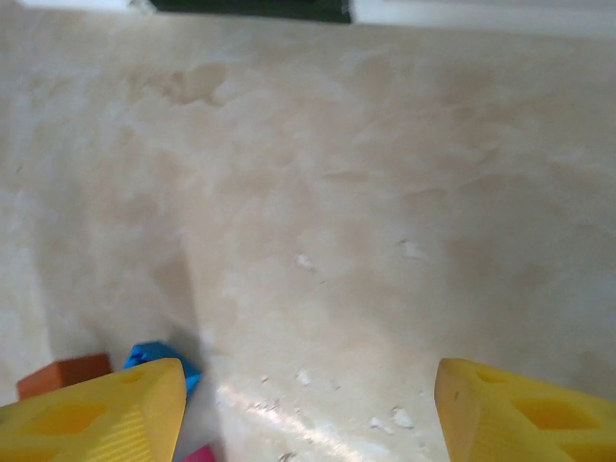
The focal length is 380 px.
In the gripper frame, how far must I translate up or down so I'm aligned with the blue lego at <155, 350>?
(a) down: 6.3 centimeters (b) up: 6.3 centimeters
(a) down: 6.3 centimeters
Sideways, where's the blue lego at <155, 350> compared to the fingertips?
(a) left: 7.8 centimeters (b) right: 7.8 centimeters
(a) left: 7.8 centimeters
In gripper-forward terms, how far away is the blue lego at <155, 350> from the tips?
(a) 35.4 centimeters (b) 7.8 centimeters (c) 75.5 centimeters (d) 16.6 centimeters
(b) 7.8 centimeters
